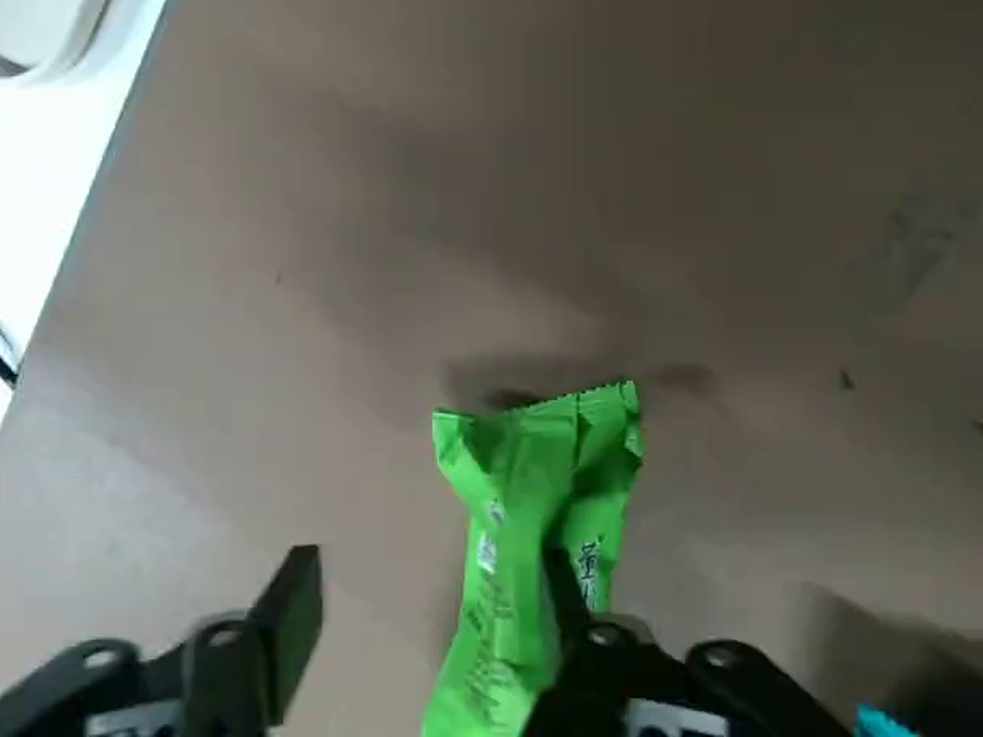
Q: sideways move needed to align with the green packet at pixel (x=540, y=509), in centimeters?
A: Right by 2.7 cm
